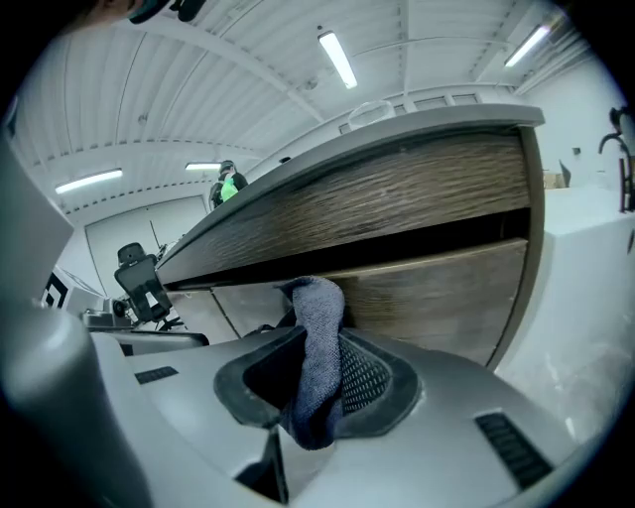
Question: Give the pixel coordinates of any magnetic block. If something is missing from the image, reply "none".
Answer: none

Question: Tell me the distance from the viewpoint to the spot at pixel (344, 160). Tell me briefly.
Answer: I'd say 82 mm.

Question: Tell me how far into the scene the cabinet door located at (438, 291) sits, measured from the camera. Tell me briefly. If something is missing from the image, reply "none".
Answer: I'd say 91 mm.

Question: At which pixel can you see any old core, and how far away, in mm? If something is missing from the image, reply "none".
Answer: none

